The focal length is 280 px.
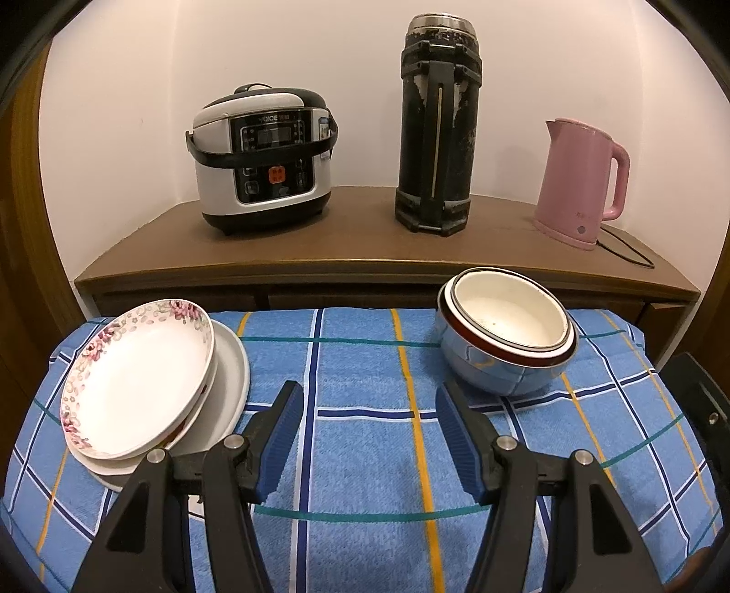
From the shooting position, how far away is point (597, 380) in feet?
0.703

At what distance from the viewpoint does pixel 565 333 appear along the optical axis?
0.592 ft

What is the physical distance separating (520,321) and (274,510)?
0.260 metres

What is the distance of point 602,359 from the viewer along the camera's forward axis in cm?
23.5

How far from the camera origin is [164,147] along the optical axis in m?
0.462

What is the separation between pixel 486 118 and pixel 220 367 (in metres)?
0.724

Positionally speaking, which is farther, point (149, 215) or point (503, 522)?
point (149, 215)

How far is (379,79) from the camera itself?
461 mm

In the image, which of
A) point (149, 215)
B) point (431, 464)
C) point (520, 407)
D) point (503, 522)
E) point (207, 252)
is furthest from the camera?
point (149, 215)

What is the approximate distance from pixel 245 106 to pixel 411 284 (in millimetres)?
298

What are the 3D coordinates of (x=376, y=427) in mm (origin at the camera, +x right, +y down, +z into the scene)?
(6, 81, 189)

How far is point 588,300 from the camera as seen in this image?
0.337 meters

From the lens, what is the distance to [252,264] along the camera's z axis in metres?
0.292

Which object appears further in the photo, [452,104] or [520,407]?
[452,104]

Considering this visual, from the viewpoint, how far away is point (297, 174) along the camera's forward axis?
0.323 metres

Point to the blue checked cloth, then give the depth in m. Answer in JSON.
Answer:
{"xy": [366, 456], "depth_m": 0.171}

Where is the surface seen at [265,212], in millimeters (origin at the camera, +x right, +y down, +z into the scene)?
(-132, -130, 328)

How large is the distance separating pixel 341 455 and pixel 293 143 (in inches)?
13.42
